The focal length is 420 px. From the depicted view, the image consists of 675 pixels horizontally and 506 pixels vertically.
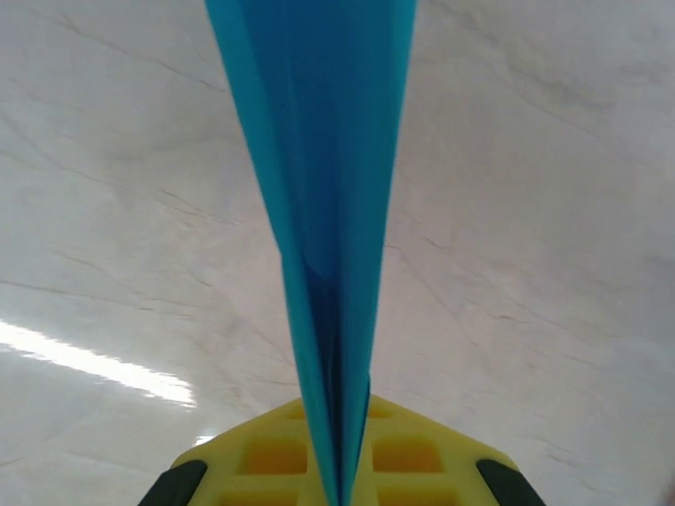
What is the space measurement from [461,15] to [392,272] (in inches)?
5.38

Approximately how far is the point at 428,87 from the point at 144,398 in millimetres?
205

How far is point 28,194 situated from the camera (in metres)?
0.159

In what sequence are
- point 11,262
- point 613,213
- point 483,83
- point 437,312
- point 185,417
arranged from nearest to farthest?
point 11,262, point 185,417, point 483,83, point 437,312, point 613,213

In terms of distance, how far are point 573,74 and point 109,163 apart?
0.255 m

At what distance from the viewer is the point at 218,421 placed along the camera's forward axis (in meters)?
0.209

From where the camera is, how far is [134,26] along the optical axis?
16.1 cm

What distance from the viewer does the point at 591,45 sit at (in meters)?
0.250

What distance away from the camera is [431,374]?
256 mm

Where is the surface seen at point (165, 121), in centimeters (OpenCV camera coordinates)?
(-7.1, -5.4, 17.2)

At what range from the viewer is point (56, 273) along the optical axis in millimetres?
168

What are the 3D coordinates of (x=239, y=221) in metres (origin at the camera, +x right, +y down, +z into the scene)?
(-0.045, -0.014, 0.192)

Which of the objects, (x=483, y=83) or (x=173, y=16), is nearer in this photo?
(x=173, y=16)

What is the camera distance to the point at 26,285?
0.541 feet

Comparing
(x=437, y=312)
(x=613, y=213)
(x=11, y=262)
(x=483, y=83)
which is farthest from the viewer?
(x=613, y=213)

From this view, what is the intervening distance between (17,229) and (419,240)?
0.183m

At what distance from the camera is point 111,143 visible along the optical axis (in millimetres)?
166

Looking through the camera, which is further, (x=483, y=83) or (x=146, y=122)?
(x=483, y=83)

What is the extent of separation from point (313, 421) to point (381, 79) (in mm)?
175

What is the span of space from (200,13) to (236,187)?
71mm

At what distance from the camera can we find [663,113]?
28.7 centimetres

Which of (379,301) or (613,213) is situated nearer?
(379,301)

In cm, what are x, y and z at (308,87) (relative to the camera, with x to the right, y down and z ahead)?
(-1.3, -7.5, 19.0)
